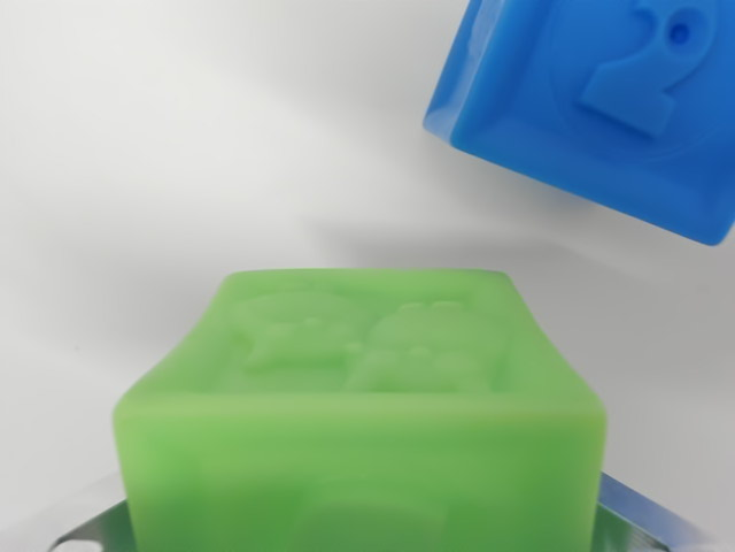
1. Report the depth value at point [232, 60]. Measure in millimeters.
The camera sees point [232, 60] at a depth of 145 mm.
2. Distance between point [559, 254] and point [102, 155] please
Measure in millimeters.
The real-world distance between point [559, 254] and point [102, 155] is approximately 124 mm.
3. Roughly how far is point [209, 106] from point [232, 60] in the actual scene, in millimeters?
As the crow flies, point [209, 106] to point [232, 60] is 13 mm.
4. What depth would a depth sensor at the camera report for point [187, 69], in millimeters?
Seen from the camera, point [187, 69] lies at a depth of 146 mm.
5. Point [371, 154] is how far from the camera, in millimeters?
Point [371, 154] has a depth from the camera of 151 mm.
